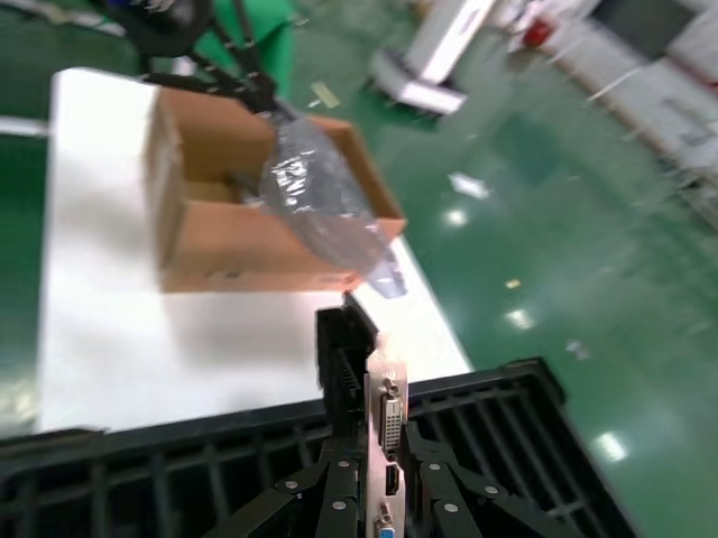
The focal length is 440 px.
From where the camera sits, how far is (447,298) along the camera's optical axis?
2.029 meters

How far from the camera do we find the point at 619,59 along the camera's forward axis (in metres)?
5.762

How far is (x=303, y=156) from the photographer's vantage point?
0.354 meters

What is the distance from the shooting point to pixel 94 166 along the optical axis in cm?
65.7

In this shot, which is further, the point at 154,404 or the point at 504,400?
the point at 504,400

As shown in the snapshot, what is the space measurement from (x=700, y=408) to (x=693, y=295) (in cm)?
154.3

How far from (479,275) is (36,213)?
74.27 inches

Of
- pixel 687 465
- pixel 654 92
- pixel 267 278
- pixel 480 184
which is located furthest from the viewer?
pixel 654 92

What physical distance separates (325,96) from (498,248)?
1470mm

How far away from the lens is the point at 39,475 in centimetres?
28.9

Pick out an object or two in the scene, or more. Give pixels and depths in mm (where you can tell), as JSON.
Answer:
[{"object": "black ribbed plastic crate", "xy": [516, 425], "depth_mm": 530}, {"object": "thin dark graphics card", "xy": [358, 387]}, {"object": "crinkled translucent bag", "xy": [319, 207], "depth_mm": 339}, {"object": "brown cardboard box", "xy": [224, 224], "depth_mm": 509}]

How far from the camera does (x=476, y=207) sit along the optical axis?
2794mm

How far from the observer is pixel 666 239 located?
4228mm

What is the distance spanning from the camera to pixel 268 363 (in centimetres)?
57.2

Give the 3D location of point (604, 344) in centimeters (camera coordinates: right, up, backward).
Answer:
(135.1, -40.6, -242.8)

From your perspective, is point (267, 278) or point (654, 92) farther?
point (654, 92)

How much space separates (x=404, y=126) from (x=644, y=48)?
447.5 cm

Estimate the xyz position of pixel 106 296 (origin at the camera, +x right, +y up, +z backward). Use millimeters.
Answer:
(-309, -30, -528)
